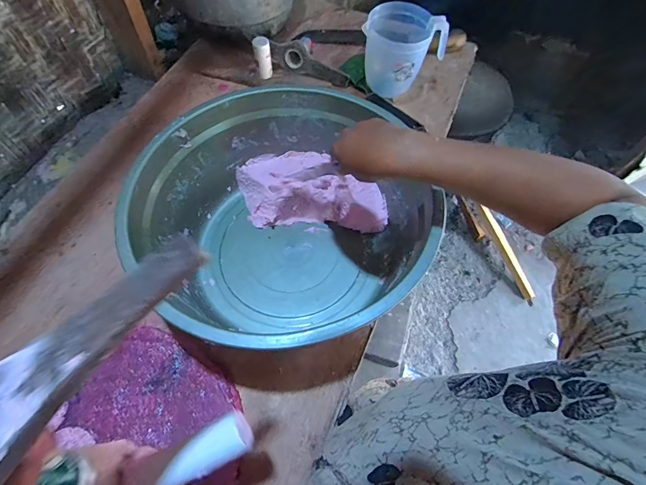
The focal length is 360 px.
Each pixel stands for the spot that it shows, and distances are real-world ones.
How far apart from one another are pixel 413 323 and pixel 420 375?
201 millimetres

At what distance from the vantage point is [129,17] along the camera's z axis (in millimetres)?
788

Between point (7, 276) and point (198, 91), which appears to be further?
point (198, 91)

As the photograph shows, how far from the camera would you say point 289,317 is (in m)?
0.564

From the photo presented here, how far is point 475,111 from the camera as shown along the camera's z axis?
159.2 centimetres

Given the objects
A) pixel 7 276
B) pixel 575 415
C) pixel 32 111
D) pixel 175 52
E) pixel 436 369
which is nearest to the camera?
pixel 575 415

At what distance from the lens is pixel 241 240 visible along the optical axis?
2.066ft

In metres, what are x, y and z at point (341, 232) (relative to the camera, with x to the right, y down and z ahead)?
(0.032, -0.018, 0.631)

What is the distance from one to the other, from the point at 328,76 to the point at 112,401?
73.2cm

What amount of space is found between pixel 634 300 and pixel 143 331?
0.576 m

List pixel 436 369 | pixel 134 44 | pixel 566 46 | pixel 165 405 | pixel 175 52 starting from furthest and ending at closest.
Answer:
pixel 566 46 > pixel 436 369 > pixel 175 52 > pixel 134 44 > pixel 165 405

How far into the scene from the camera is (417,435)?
304 millimetres

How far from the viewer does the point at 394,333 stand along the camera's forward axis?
1384mm

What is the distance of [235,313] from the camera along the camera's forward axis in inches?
22.03

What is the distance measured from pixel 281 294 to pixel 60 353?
17.03 inches

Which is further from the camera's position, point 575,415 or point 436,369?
point 436,369

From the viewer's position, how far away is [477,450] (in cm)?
25.9

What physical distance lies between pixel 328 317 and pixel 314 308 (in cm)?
2.6

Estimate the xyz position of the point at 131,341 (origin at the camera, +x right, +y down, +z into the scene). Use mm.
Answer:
(-284, 147, 529)

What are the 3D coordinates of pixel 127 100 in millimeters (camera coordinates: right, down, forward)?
(-498, -362, 911)

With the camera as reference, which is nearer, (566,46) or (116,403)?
(116,403)

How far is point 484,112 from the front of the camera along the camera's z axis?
1.583 metres

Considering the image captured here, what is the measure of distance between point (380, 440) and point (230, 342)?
172mm
